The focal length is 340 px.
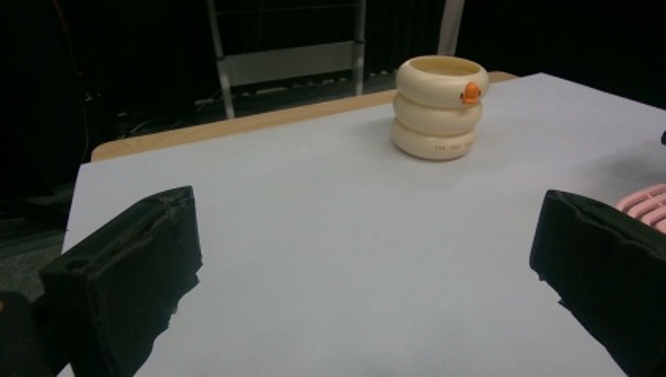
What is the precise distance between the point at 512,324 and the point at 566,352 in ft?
0.107

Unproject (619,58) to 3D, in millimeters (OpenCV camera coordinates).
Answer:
(913, -417, 1080)

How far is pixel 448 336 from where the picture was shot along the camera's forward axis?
0.737 ft

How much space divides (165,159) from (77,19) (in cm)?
158.0

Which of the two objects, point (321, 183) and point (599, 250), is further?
point (321, 183)

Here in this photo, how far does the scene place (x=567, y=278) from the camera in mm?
79

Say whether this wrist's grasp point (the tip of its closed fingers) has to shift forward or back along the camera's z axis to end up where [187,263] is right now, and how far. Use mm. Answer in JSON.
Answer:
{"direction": "back", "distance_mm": 31}

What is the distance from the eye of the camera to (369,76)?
2525 mm

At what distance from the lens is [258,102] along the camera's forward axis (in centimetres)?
216.7

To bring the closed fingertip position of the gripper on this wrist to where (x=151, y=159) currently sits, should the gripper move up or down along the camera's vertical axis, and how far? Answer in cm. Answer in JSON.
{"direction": "up", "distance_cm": 4.4}

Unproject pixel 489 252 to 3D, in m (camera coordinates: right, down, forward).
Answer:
(0.131, 0.053, 0.286)

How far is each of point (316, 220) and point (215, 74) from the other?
1.836 meters

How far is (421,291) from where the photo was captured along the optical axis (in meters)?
0.254

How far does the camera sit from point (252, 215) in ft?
1.058

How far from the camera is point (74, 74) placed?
1.233 metres

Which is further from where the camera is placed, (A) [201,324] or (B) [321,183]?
(B) [321,183]

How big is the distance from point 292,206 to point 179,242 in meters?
0.255

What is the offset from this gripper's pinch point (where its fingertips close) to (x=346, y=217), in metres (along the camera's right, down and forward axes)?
(0.003, 0.019, 0.208)

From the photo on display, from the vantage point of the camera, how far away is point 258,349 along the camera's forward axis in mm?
216

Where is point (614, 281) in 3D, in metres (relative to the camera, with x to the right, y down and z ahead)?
(0.056, 0.018, 0.067)

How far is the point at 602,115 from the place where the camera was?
514 mm

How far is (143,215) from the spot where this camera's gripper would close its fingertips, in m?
0.065

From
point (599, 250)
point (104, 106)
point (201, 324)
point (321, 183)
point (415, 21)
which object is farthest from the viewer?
point (415, 21)

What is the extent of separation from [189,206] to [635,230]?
0.097m

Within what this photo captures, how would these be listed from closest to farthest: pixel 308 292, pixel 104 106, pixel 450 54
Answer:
pixel 308 292
pixel 104 106
pixel 450 54

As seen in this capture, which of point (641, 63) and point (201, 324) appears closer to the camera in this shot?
point (201, 324)

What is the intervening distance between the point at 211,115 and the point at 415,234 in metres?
1.927
